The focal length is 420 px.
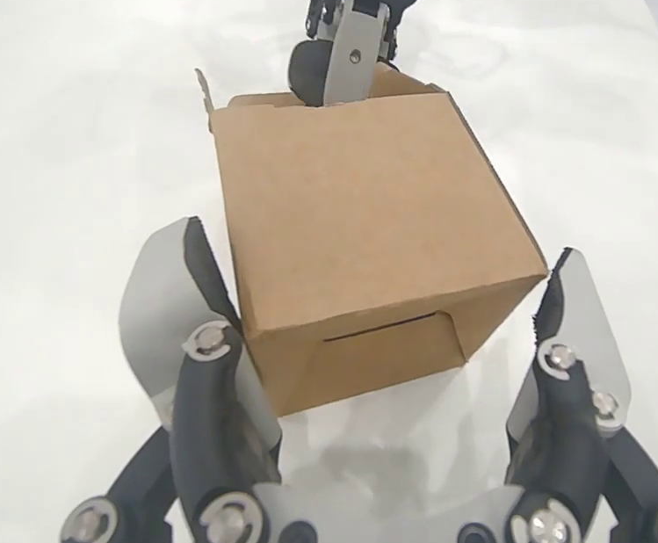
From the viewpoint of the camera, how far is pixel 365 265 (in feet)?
0.333

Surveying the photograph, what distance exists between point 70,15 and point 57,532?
32.6 centimetres

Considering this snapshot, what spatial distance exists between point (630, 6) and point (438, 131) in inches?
17.24

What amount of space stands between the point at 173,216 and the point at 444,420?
0.157 m

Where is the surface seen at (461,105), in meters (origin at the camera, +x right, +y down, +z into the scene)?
(0.089, -0.112, 0.268)

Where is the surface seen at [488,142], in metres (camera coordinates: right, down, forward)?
(0.100, -0.081, 0.250)

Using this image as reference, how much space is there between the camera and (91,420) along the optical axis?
0.166 meters

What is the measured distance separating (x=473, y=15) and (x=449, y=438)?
13.51 inches

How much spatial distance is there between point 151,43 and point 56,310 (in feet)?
0.655

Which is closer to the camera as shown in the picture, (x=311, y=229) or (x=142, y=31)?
(x=311, y=229)

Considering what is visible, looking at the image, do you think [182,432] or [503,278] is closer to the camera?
[182,432]

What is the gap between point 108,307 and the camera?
0.190m

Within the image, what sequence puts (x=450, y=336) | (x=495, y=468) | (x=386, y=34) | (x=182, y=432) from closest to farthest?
(x=182, y=432) < (x=450, y=336) < (x=495, y=468) < (x=386, y=34)

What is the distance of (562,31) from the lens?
1.089 feet

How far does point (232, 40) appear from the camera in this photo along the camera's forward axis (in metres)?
0.296

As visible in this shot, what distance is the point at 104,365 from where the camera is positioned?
0.177 m

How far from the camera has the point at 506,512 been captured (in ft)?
0.194

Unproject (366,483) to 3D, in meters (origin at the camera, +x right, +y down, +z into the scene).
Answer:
(0.014, 0.076, 0.153)

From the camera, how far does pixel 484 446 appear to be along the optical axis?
159 millimetres

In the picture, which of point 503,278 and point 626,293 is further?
point 626,293

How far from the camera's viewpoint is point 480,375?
0.173m

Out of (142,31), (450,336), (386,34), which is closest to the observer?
(450,336)

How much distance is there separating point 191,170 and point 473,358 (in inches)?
6.74
